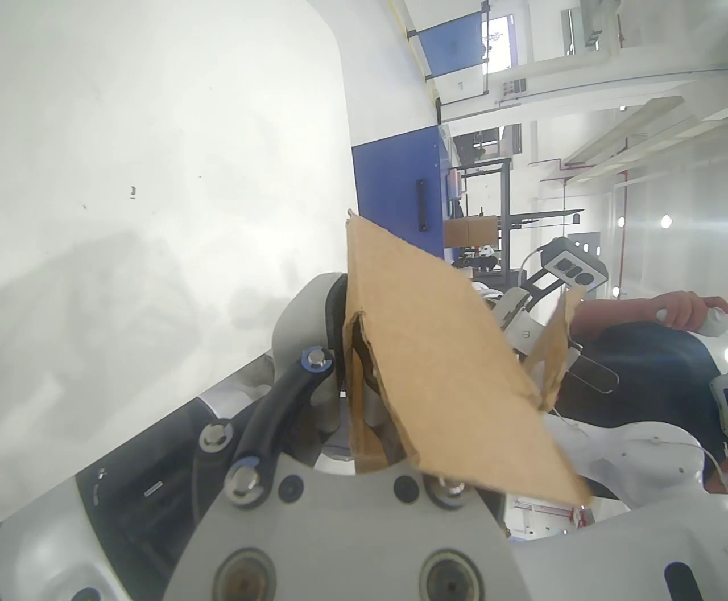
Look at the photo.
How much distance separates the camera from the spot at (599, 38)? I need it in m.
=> I'd estimate 4.658 m.
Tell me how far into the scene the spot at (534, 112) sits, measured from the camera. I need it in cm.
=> Roughly 551.6 cm from the viewpoint.
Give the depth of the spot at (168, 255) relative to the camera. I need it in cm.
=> It's 26.4 cm away.
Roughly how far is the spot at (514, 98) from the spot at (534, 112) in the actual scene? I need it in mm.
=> It's about 547 mm.
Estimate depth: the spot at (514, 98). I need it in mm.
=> Estimated at 5468 mm.
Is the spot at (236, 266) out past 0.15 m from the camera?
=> yes
